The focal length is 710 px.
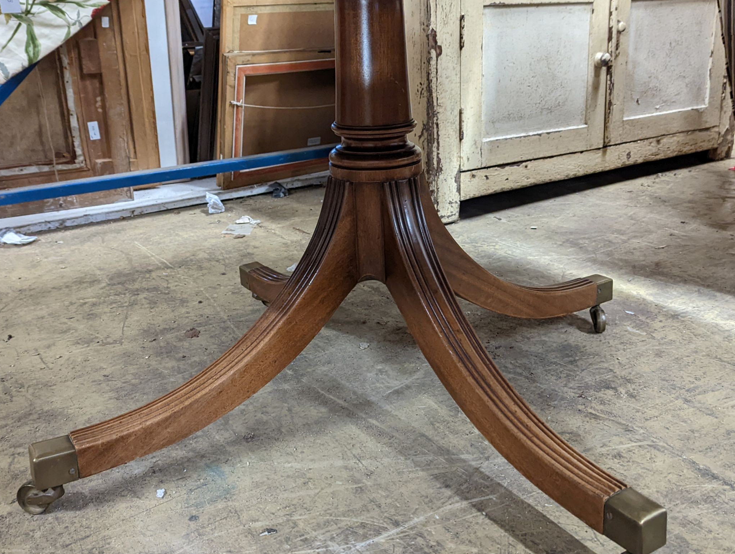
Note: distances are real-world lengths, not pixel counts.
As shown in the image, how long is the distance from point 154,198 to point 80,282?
74cm

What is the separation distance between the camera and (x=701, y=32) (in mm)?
2461

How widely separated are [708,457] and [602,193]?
1.59 metres

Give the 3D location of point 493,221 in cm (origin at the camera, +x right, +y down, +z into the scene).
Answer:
(38, -17, 209)

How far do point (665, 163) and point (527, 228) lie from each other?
1.08m

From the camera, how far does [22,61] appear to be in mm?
2038

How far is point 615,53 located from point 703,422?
1.56 meters

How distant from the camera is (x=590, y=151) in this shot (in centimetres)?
229

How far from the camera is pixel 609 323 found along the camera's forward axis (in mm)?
1367

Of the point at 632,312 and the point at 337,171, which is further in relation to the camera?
the point at 632,312

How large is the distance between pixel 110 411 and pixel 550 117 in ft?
5.27

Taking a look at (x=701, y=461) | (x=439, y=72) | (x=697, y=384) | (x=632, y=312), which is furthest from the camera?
(x=439, y=72)

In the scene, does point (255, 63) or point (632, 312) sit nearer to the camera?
point (632, 312)

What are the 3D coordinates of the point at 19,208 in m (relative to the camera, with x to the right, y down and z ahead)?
(-1.14, -0.22, 2.32)

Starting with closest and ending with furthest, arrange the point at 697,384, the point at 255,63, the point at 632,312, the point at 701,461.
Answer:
the point at 701,461
the point at 697,384
the point at 632,312
the point at 255,63

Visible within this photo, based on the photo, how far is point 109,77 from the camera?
241cm

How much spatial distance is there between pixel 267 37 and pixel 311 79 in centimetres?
27

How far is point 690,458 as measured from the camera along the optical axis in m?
0.94

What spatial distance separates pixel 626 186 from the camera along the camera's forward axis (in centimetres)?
249

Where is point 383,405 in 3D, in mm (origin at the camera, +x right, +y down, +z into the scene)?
(25, 198, 1101)

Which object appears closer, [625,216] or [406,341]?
[406,341]

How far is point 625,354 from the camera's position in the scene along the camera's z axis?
1.24 meters

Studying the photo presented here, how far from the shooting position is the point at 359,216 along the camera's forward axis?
39.5 inches
